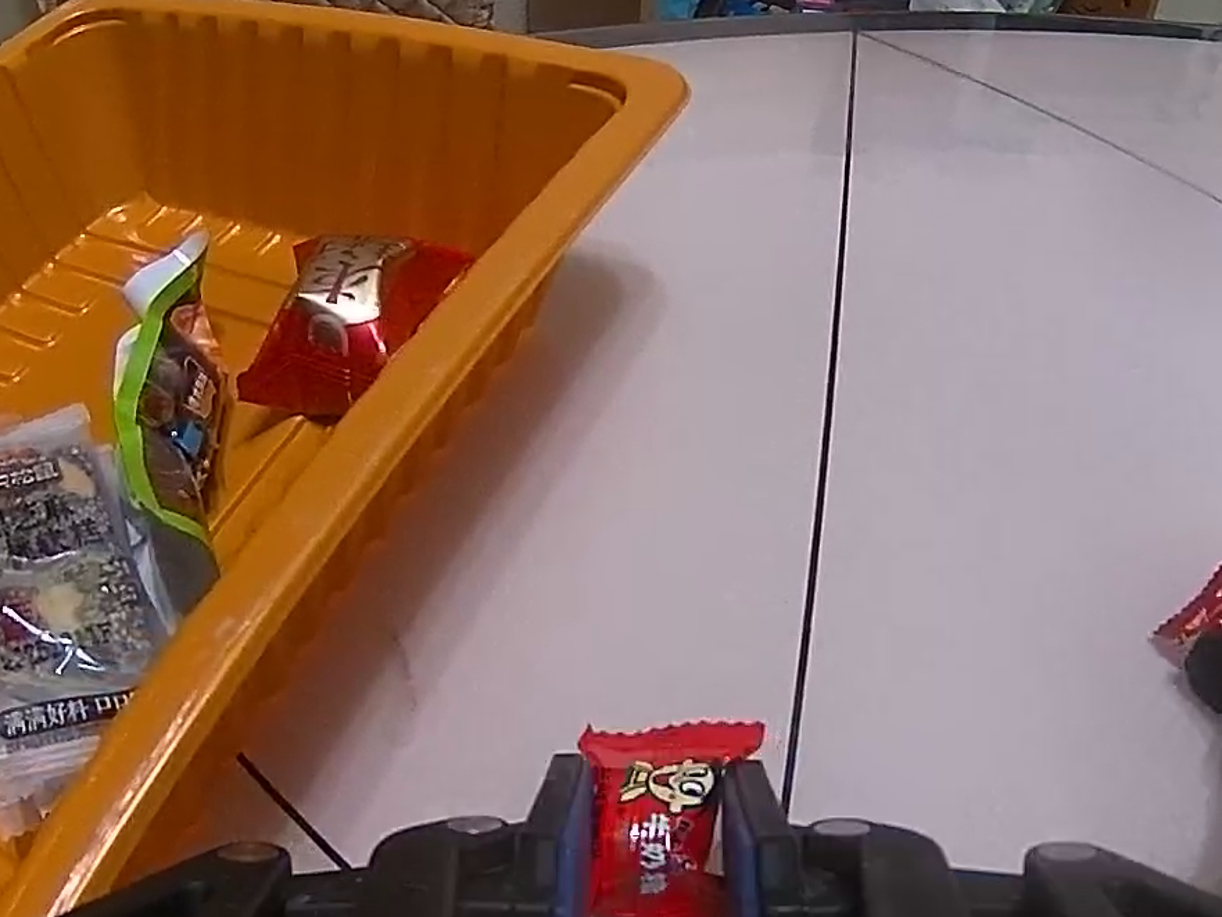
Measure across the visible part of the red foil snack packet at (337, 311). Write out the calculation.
Actual size: about 5.2 cm
Edges: (259, 405), (399, 238)
Size in pixels = sqrt((399 - 259)^2 + (405 - 238)^2) = 218 px
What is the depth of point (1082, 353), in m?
0.283
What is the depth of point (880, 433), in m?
0.255
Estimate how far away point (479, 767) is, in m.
0.191
